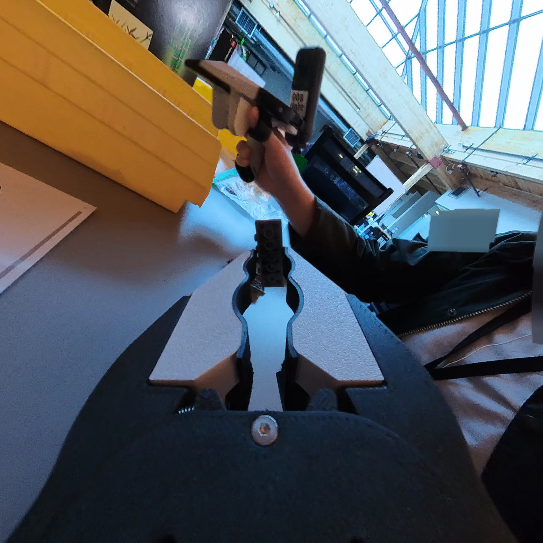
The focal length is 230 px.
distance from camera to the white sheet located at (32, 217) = 157 millimeters
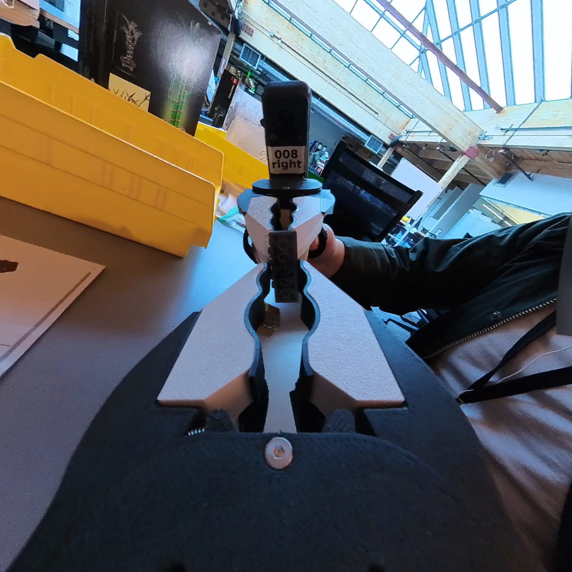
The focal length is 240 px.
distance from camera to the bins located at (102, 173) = 223 millimeters
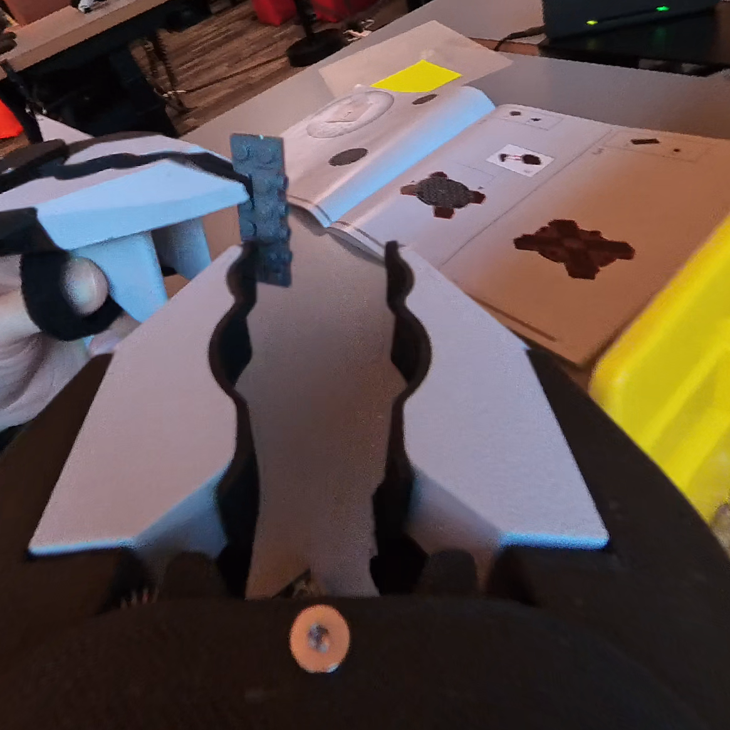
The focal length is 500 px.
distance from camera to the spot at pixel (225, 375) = 96 millimeters
